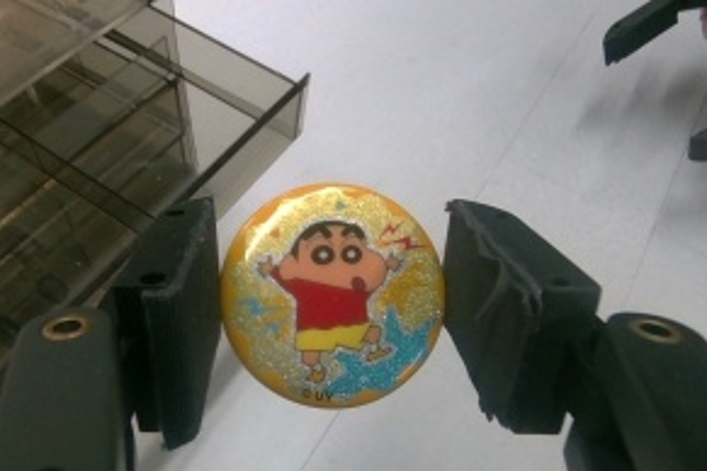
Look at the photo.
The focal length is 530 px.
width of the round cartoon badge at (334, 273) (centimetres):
4
